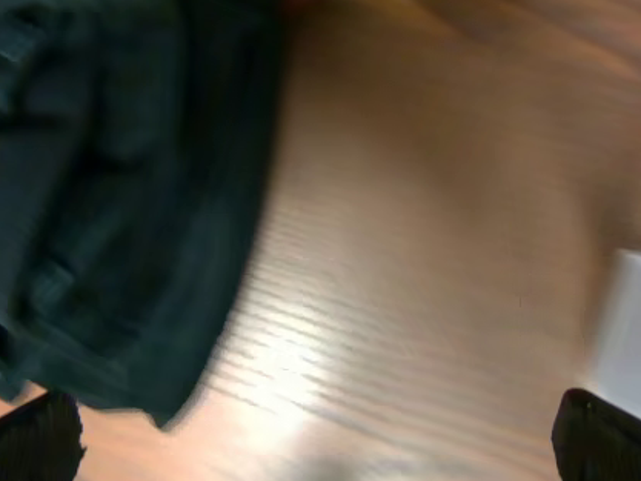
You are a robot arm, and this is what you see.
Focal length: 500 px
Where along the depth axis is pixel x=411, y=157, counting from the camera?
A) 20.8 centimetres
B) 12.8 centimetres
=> A
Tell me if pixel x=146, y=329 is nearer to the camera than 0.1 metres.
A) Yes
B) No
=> B
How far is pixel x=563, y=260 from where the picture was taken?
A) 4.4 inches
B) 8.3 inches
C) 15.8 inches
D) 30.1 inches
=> B
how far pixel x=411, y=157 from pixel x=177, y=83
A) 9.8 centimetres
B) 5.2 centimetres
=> A
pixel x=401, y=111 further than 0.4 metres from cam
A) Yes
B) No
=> B
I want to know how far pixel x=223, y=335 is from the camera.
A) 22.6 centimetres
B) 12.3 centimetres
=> A
